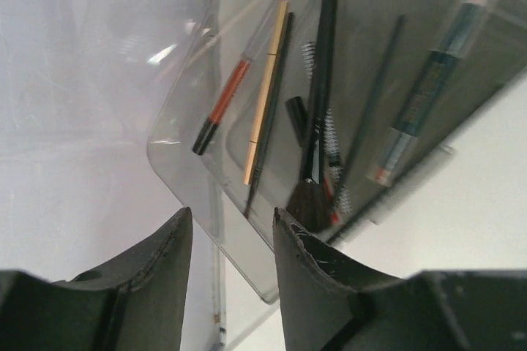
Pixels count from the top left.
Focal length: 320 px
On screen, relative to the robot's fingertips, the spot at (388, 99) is higher.
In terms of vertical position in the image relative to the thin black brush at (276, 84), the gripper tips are further down.
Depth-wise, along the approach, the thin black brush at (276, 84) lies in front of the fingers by 0.138 metres.
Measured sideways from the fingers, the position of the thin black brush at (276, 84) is 0.035 metres to the right.
